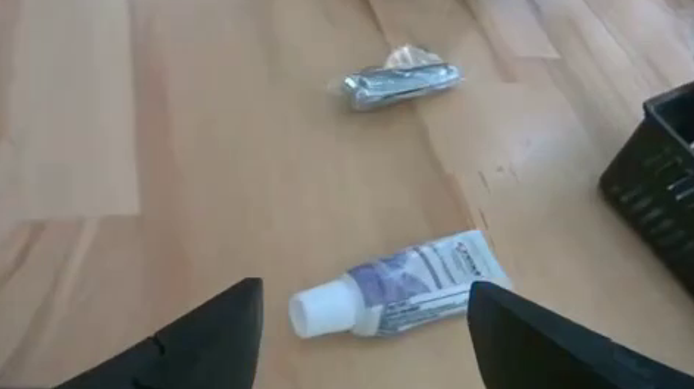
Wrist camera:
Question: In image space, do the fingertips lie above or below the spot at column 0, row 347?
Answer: above

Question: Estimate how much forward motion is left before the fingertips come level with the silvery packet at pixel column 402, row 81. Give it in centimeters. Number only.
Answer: 15.4

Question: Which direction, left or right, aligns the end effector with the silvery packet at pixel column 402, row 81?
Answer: right

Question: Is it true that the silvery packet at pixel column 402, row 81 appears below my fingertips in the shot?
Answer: no

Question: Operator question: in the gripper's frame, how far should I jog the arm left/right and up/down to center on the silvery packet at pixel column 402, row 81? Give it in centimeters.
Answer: right: 2.5; up: 3.4

